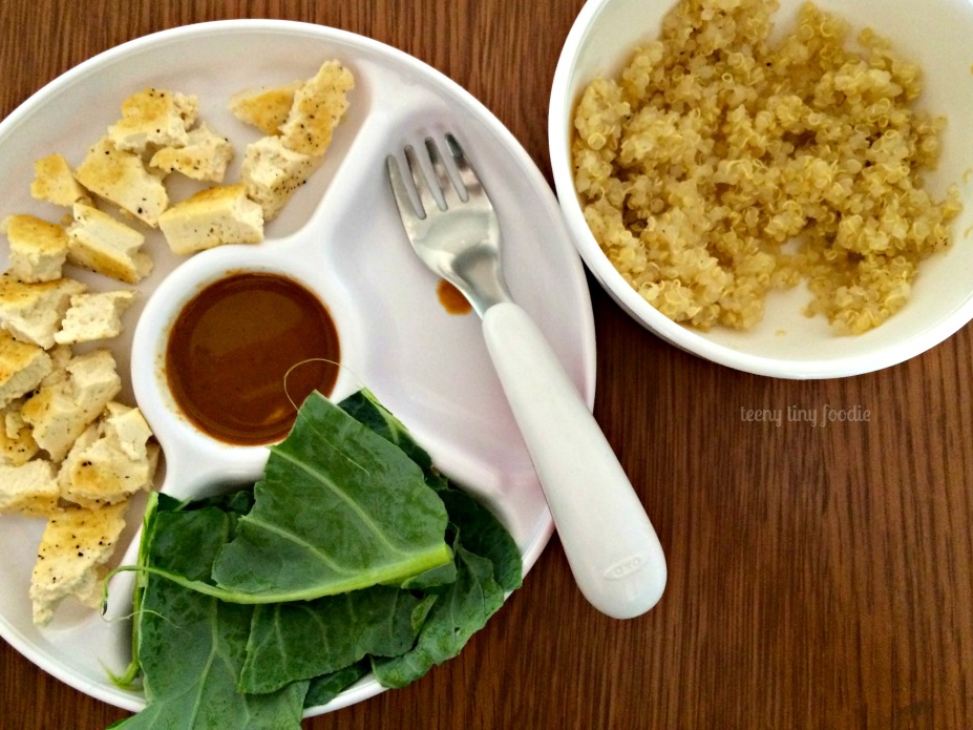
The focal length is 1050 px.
At what distance from the camera does the chopped tofu at (75, 558) appear (centimeters)?
28.3 cm
How far is the collard green leaf at (334, 516) from where the picture was taken (centimeters)?
27.9 cm
Roughly how far is the collard green leaf at (334, 516) from the fork at (532, 388) in the actual scene (centimeters)?
6.5 cm
Which sits further from the lens, the brown sauce at (251, 356) or the fork at (532, 388)?
The brown sauce
Camera-to-cooked quinoa at (762, 162) range (centimeters)?
27.9 cm
Given 10 cm, is the spot at (263, 62) nearer the camera than that? Yes or no?
No
